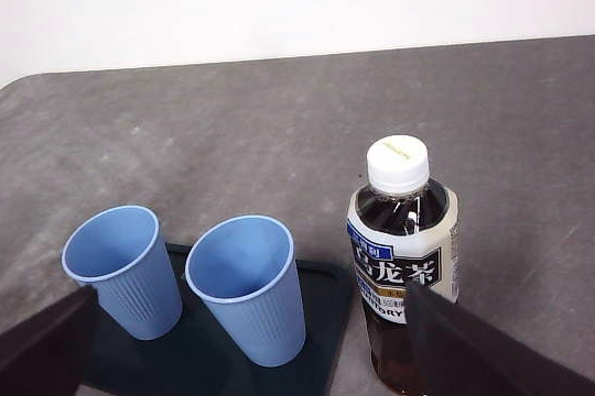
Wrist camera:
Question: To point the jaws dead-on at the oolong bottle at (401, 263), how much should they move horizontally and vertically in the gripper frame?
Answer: Right by 8.0 centimeters; down by 6.7 centimeters.

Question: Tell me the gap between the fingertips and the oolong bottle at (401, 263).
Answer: 16.5 centimeters.

